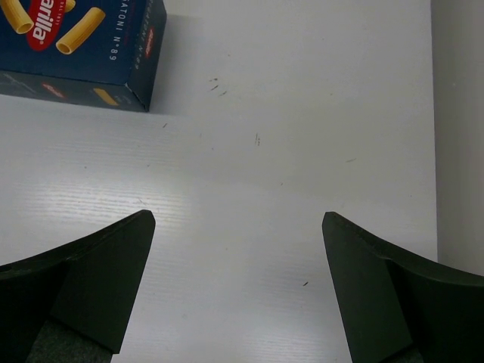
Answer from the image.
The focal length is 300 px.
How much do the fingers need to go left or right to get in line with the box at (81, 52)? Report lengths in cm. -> left 16.8
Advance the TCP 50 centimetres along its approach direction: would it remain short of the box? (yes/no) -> No.
